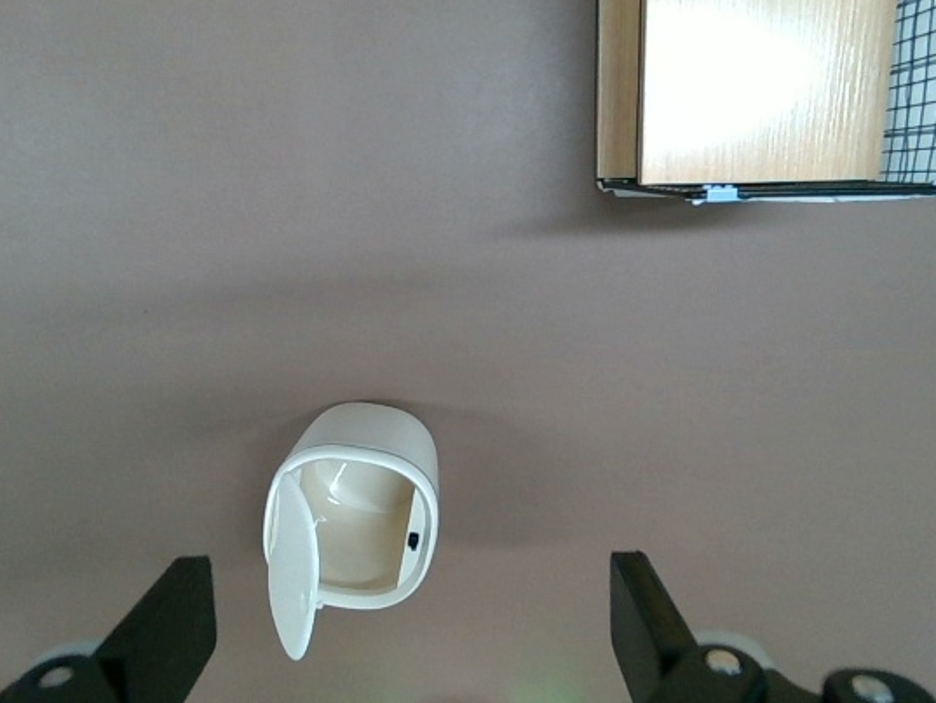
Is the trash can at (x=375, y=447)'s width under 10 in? Yes
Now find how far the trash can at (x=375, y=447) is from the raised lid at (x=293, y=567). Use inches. 4.0 in
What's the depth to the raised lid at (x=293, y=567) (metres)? 0.475 m
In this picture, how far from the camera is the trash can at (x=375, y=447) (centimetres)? 51.5 cm
